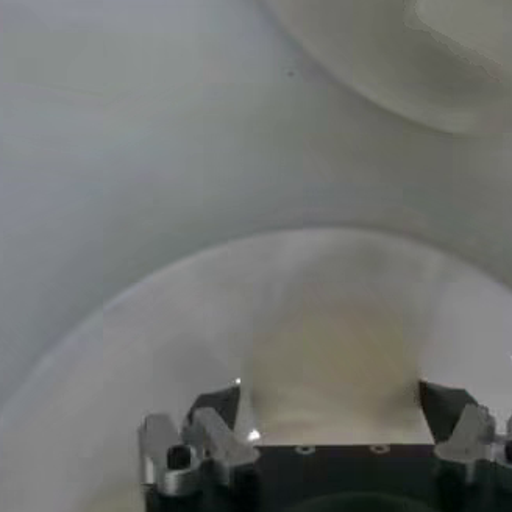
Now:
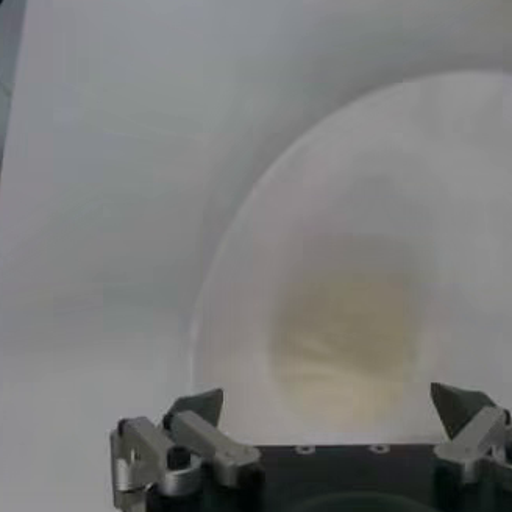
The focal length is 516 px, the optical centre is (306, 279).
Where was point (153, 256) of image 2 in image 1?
out of view
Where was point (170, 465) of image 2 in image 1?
on the gripper
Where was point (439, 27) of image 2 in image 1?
[266, 166]
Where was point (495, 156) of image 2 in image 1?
[340, 316]
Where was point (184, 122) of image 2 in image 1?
out of view
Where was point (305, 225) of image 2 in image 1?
[99, 424]
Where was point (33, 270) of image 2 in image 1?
out of view
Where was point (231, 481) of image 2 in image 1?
on the gripper
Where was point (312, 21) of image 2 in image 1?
[106, 168]
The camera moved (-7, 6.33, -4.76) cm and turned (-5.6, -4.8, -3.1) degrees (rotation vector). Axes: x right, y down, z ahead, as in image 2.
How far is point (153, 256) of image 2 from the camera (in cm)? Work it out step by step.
In image 1: out of view, so can't triangulate
Depth by eye ≈ 27.4 cm
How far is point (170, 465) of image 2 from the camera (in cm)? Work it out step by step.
In image 1: it moves with the camera, so can't triangulate
Depth by eye ≈ 14.7 cm
